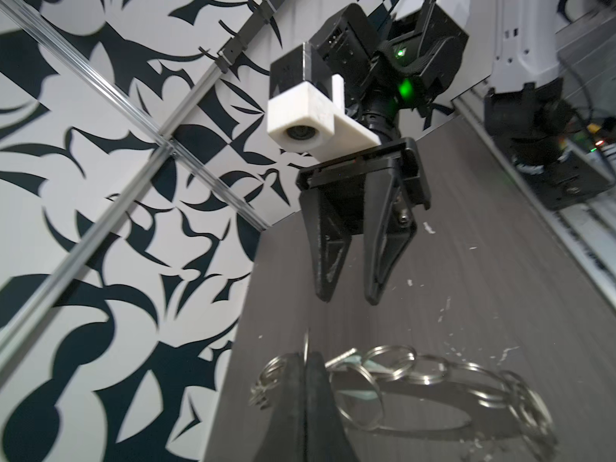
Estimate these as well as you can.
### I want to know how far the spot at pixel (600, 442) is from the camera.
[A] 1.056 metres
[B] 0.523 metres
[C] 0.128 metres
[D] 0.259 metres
D

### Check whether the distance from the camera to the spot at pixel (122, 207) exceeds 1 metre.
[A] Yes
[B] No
B

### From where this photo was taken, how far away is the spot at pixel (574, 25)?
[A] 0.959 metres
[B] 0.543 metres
B

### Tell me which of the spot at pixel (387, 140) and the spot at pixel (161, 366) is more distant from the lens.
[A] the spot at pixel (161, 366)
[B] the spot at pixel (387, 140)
A

